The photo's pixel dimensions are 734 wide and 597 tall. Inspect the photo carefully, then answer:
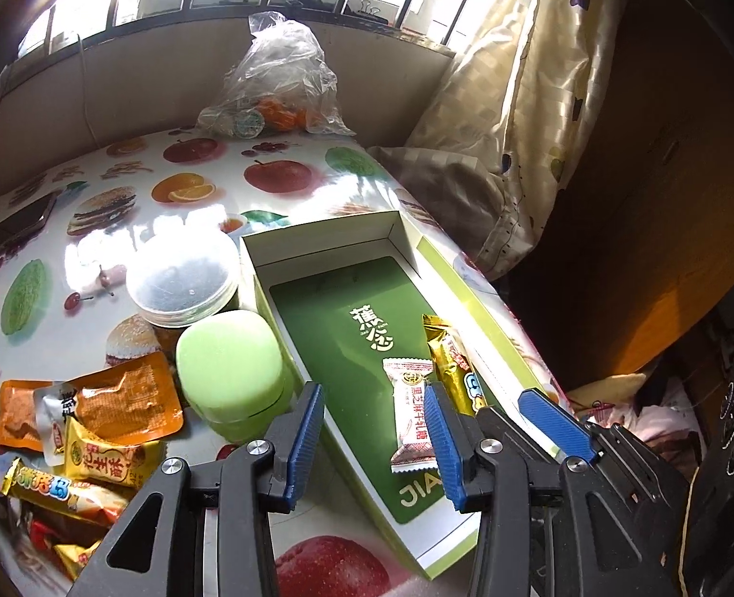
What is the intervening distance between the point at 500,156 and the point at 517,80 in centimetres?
17.4

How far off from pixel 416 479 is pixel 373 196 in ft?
0.96

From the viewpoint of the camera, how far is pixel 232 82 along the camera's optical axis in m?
0.30

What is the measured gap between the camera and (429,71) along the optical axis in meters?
0.53

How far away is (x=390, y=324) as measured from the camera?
225 mm

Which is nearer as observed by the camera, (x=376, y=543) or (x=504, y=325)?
(x=376, y=543)

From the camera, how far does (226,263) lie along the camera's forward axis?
0.15m

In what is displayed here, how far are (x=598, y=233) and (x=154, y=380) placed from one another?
959mm

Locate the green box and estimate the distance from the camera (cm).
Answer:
(325,329), 20.7 cm

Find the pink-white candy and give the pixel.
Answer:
[410,413]

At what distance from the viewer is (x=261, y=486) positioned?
6.3 cm

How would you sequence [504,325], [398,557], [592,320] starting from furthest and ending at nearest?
[592,320], [504,325], [398,557]

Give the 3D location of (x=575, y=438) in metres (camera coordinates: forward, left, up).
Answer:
(0.117, -0.112, -0.074)

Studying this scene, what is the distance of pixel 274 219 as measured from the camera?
0.885 ft

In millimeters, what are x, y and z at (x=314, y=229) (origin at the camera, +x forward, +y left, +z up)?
(228, 41, 55)

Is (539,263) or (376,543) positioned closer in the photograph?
(376,543)

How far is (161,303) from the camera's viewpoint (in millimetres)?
124

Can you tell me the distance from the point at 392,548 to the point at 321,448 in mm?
76

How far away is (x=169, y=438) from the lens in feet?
0.43
